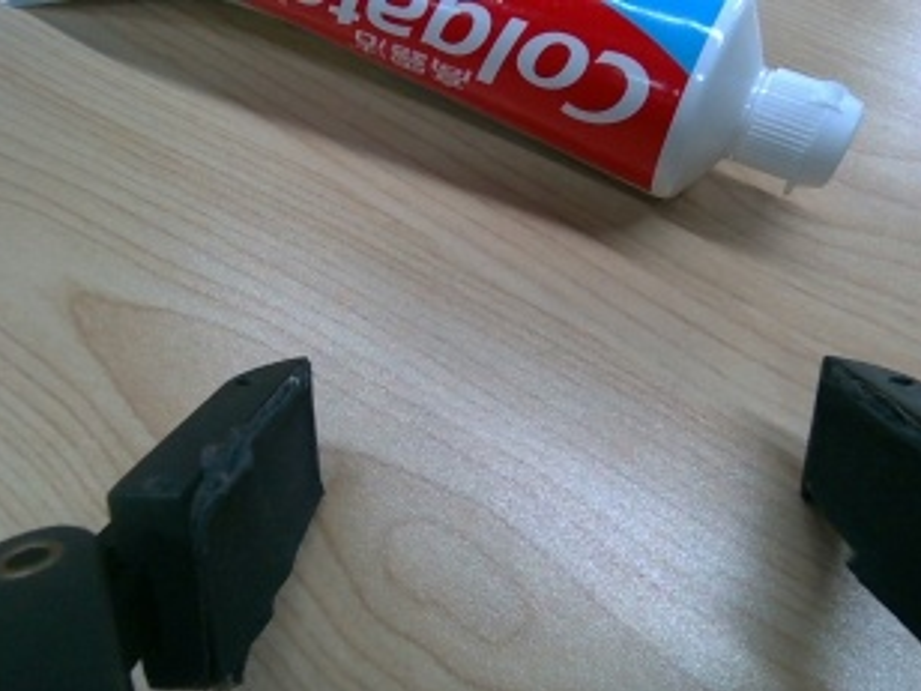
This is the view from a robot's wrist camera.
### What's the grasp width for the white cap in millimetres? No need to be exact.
17 millimeters.

